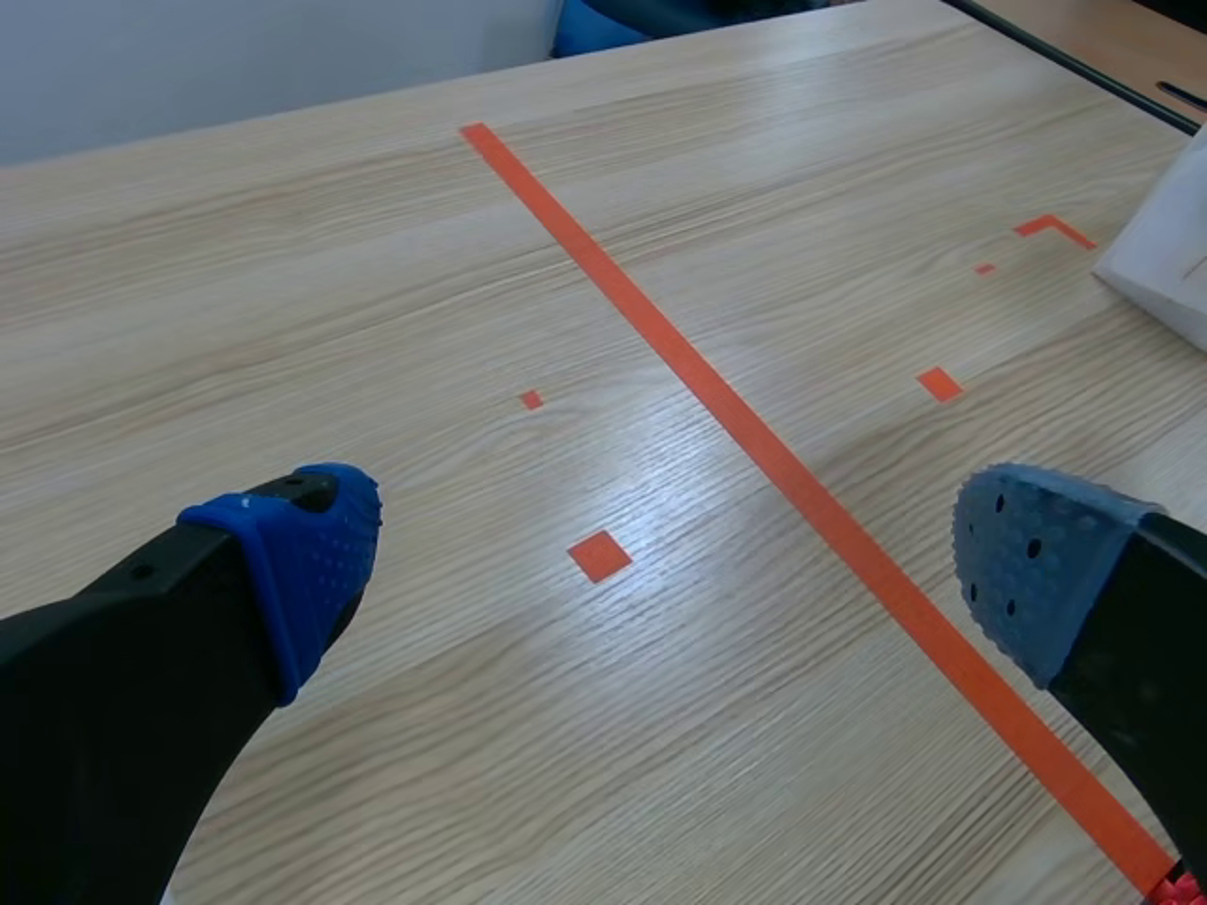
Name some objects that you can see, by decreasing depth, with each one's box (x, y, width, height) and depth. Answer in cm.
- white paper bag: [1094, 128, 113, 223], 41.2 cm
- red object: [917, 368, 47, 35], 37.1 cm
- red object: [568, 532, 64, 51], 29.7 cm
- red object: [462, 123, 711, 771], 25.6 cm

